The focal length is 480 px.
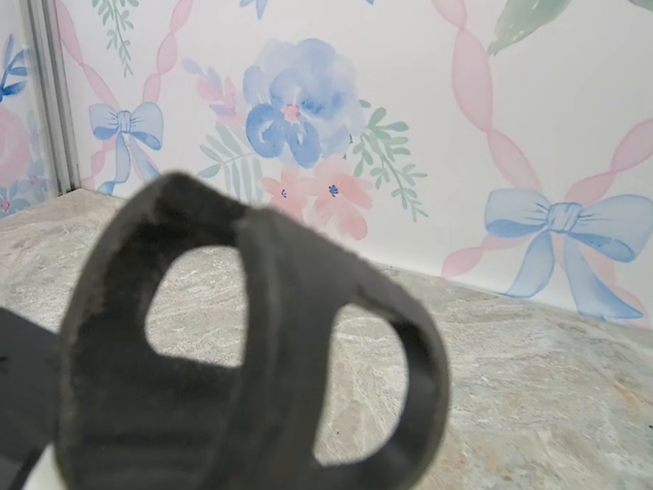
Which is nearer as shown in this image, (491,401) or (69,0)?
(491,401)

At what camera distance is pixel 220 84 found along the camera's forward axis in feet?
1.989

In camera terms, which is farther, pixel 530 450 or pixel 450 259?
pixel 450 259

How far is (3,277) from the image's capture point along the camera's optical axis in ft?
1.531

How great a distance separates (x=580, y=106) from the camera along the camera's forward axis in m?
0.488

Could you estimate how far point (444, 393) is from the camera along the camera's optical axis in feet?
0.233

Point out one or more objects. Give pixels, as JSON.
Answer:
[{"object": "clip", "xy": [250, 374]}]

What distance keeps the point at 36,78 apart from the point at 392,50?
0.516 metres

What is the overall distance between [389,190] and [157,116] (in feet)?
1.091

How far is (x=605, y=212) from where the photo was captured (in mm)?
509

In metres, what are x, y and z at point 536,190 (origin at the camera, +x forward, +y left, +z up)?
(0.524, -0.208, 0.050)

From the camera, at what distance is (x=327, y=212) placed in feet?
2.004

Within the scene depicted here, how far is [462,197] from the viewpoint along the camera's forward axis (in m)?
0.551

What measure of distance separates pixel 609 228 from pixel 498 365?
7.62 inches

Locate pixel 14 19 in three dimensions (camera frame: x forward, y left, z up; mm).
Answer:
(631, 434, 290)

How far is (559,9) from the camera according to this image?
47.0cm

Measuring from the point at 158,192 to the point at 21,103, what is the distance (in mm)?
766

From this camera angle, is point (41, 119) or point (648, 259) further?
point (41, 119)
